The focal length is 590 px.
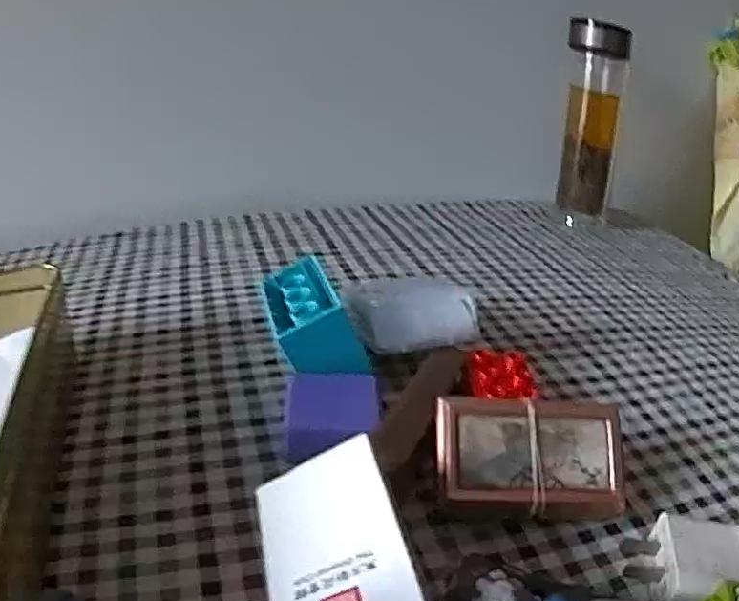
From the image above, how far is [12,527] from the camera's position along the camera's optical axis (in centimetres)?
13.6

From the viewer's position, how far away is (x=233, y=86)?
47.1 cm

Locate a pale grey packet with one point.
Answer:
(411, 312)

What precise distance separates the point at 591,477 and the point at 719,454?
0.11 meters

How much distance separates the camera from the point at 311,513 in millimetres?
155

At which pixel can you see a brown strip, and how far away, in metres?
(419, 403), 0.221 metres

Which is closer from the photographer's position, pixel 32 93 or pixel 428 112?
pixel 32 93

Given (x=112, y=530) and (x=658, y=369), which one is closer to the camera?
(x=112, y=530)

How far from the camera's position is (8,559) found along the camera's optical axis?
12.7 cm

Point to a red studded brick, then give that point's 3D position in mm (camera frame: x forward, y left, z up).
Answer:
(499,375), at (255, -58, -32)

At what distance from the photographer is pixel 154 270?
39.2cm

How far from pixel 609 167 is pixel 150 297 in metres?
0.45

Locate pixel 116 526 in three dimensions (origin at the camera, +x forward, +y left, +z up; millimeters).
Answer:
(180, 89, -77)

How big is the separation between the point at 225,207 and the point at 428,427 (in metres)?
0.36

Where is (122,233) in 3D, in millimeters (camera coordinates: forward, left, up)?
(465, 206, 64)

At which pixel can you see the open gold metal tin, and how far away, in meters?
(1, 488), 0.135 meters

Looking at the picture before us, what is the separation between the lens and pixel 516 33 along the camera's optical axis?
1.766 ft

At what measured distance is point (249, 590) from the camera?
162 mm

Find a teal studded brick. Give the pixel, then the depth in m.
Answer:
(316,315), 0.249 m

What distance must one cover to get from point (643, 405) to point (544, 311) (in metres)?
0.10

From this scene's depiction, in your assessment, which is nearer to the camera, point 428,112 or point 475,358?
point 475,358

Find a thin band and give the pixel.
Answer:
[536,460]

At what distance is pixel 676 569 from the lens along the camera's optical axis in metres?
0.16
